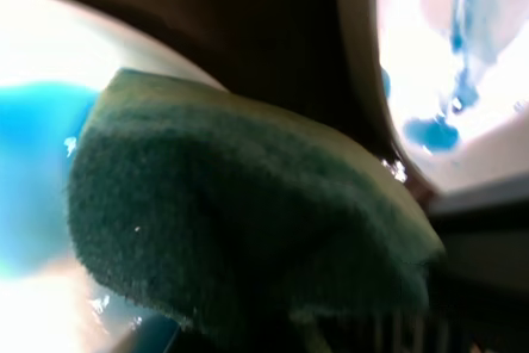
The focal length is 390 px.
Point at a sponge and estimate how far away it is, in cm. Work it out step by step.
Position in the image: (244, 222)
Endpoints: (71, 168), (424, 286)
Span in pixels = √((424 − 71)² + (286 − 168)²) = 372 px
True span ≈ 7.1 cm
Depth = focal length × true span ÷ span in pixels = 390 × 7.1 ÷ 372 = 7.4 cm
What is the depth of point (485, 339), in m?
0.059
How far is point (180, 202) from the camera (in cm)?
7.3
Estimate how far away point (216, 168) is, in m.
0.072
